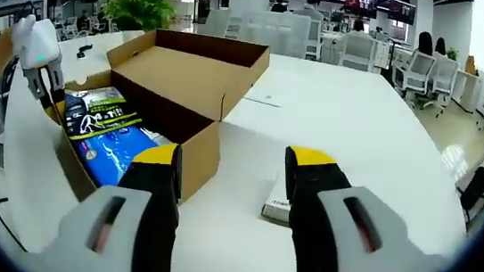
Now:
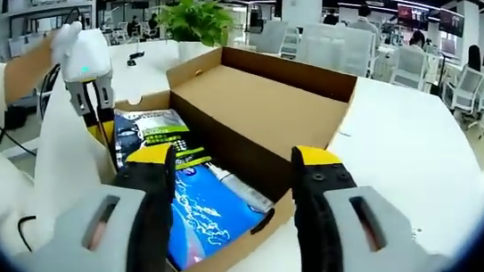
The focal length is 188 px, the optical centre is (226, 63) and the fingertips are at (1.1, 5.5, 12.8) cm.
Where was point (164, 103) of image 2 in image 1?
[106, 81]
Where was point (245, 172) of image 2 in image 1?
[172, 131]
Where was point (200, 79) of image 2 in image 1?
[136, 59]
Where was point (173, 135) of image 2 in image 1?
[112, 105]
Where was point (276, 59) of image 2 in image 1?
[205, 37]
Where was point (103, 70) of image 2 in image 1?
[54, 55]
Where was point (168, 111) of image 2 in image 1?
[109, 88]
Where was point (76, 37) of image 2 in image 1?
[31, 29]
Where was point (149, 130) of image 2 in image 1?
[93, 103]
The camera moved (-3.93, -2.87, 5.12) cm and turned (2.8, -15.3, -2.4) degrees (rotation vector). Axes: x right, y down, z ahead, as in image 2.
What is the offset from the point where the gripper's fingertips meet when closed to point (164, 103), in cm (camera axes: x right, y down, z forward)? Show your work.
Same point in image 1: (106, 81)
Lens distortion: large, but it mostly cancels out here
With the camera's turn undone = (106, 81) rotated by (-2.8, 15.3, 2.4) degrees = (167, 84)
Disparity in y = 84 - 103 = -19 px
Pixels from centre = 84 - 63 = 21 px
Depth = (focal length · move down - pixels from centre · move ahead) / disparity = (188 · (-2.87) - 21 · 5.12) / (-19) = (-539.56 - 107.52) / (-19) = -647.08 / (-19) = 34.1 cm
Right of the camera ≈ -12.0 cm
Down from the camera ≈ 7.8 cm
From the fingertips = (right, down, depth) - fingertips = (-12.0, 7.8, 34.1) - (1.1, 5.5, 12.8) = (-13.1, 2.3, 21.3) cm
Would closing now pinch that exact spot? no
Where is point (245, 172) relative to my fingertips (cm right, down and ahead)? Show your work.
Same point in image 1: (172, 131)
Lens distortion: too large to triangulate
Depth by eye ≈ 21.6 cm
Right of the camera ≈ 2.5 cm
Down from the camera ≈ 14.4 cm
From the fingertips = (right, down, depth) - fingertips = (2.5, 14.4, 21.6) - (1.1, 5.5, 12.8) = (1.4, 8.9, 8.8) cm
Would closing now pinch that exact spot? no
